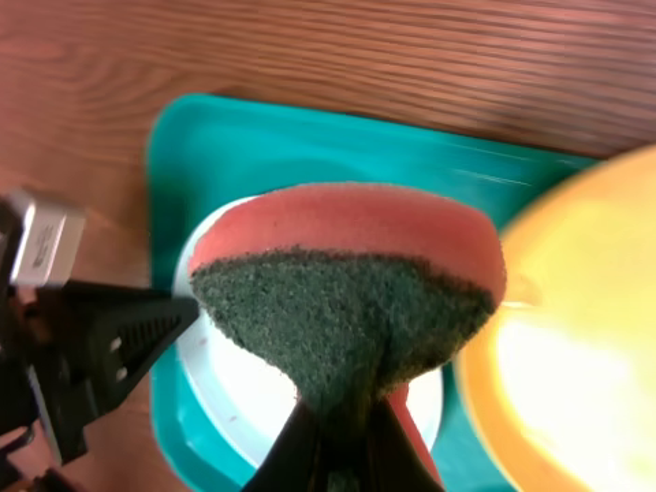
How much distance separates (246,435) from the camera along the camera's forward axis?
322 millimetres

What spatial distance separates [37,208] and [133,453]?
31.6 cm

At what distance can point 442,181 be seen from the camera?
20.8 cm

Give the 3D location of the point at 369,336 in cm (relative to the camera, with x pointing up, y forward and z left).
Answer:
(-1.4, 6.8, -0.6)

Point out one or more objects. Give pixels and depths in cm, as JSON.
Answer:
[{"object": "back yellow plate", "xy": [648, 301], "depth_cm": 16.8}, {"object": "red-and-green sponge", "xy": [346, 295], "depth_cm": 6.7}, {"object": "white plate", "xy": [230, 369], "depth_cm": 31.7}]

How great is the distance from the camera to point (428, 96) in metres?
0.205

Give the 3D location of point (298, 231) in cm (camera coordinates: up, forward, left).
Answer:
(0.2, 7.0, 0.5)

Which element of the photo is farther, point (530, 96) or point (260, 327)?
point (530, 96)

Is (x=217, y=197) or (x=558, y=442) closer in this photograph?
(x=558, y=442)

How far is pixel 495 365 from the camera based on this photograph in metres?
0.207

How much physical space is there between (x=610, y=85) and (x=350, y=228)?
0.512ft

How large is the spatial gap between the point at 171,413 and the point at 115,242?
0.146 meters

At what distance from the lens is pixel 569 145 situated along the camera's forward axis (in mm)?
179

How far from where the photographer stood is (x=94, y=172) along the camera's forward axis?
0.358 m

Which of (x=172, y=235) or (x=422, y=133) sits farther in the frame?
(x=172, y=235)

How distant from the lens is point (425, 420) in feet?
0.776

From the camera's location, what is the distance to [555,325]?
18.9cm

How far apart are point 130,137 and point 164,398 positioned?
0.203 meters
